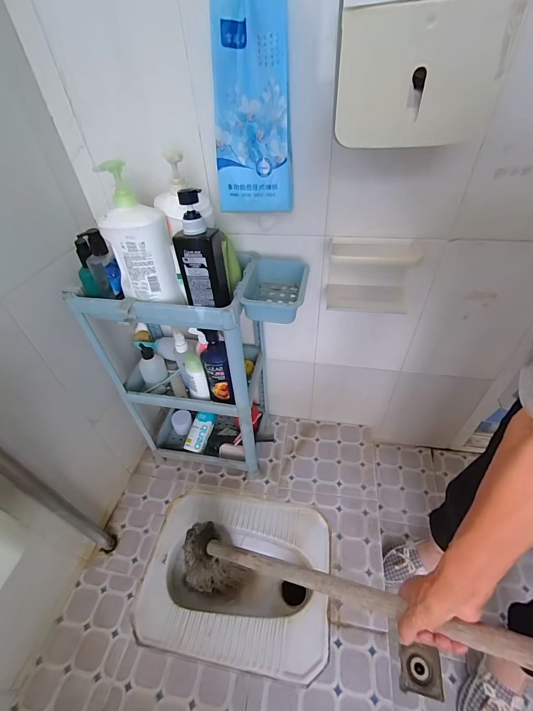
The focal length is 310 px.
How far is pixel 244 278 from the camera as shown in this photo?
2.117 ft

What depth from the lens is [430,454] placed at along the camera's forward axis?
1.14 m

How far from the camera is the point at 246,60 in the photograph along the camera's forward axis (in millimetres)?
494

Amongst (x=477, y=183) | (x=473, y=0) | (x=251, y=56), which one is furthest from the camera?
(x=477, y=183)

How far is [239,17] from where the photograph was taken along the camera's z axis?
47.1 cm

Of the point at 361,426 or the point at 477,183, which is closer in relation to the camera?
the point at 477,183

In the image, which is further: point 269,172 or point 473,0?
point 269,172

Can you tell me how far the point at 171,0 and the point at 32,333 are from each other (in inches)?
29.38

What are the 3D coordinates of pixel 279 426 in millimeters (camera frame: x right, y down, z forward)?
(48, 259, 1151)

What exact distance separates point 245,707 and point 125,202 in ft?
3.39

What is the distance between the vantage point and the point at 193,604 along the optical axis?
2.704 ft

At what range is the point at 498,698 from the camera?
2.247 ft

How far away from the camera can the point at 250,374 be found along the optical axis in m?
0.94

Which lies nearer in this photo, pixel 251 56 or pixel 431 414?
pixel 251 56

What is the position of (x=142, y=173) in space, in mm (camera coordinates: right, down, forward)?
(-284, -416, 719)

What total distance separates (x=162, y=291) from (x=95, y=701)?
901 millimetres

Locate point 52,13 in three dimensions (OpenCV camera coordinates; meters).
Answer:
(-0.366, -0.583, 0.538)

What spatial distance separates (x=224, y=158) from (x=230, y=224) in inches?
6.39

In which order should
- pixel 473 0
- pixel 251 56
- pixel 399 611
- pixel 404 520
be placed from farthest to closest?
pixel 404 520
pixel 251 56
pixel 399 611
pixel 473 0

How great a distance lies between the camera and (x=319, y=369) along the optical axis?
3.237 feet

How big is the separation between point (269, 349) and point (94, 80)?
0.72 m

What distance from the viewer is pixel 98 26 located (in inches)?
21.33

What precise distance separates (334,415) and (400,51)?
0.96 metres
